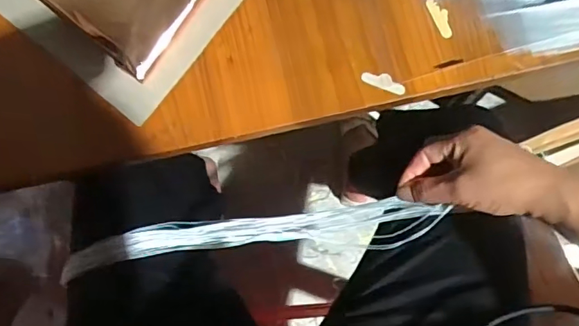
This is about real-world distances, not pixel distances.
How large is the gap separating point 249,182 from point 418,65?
0.704 meters

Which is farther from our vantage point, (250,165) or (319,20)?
(250,165)

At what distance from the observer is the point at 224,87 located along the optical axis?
0.320 meters

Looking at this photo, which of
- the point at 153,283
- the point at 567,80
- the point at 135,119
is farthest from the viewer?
the point at 567,80

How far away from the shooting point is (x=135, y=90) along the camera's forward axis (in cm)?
31.9

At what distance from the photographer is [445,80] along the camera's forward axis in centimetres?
31.8

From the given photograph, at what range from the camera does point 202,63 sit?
12.74 inches

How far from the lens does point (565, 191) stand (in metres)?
0.358

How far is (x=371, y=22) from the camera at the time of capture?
325 millimetres

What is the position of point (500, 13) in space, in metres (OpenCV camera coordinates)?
(0.129, -0.091, 0.320)

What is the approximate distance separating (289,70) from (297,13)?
3.7cm

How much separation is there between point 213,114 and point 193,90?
21 mm

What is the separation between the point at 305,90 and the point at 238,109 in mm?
44

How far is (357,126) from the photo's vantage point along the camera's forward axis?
3.207 feet

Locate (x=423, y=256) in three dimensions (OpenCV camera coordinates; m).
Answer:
(0.126, 0.089, 0.469)

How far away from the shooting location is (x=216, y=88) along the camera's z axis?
1.053ft

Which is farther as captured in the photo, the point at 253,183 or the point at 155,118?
the point at 253,183

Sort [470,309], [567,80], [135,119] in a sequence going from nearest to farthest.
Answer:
1. [135,119]
2. [470,309]
3. [567,80]

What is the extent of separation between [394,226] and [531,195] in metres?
0.172

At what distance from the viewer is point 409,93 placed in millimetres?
317

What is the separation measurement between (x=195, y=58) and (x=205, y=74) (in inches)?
0.50

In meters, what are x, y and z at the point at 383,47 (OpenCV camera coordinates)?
(0.059, -0.072, 0.323)

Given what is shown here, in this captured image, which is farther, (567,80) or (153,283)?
(567,80)
